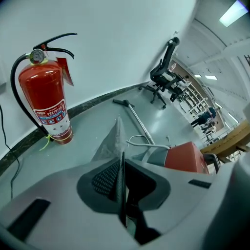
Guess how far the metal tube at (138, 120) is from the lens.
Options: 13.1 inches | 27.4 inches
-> 27.4 inches
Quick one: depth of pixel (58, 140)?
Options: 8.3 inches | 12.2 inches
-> 12.2 inches
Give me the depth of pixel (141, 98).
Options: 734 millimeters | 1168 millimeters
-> 1168 millimeters
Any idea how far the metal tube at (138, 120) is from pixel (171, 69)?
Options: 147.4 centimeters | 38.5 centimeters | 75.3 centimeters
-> 147.4 centimeters
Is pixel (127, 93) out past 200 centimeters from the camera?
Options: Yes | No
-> No
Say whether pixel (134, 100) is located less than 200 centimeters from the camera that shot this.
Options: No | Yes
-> Yes
